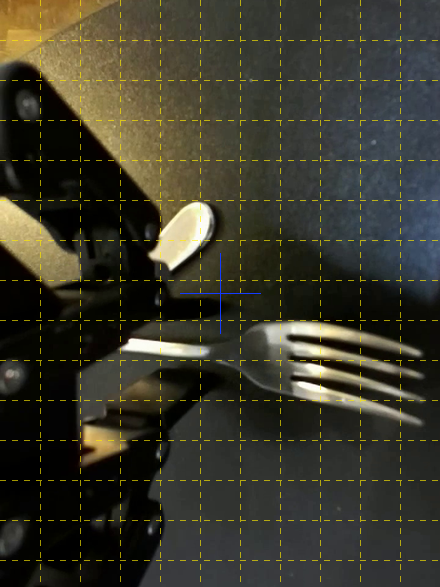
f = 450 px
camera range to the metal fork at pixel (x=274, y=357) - 144 mm.
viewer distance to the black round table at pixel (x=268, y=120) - 150 mm.
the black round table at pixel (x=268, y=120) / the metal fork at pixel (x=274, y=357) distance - 80 mm.
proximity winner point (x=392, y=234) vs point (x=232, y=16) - Point (x=392, y=234).
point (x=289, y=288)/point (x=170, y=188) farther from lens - Point (x=170, y=188).
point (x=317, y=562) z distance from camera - 149 mm.
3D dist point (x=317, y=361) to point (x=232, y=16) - 124 mm.
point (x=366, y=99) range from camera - 132 mm.
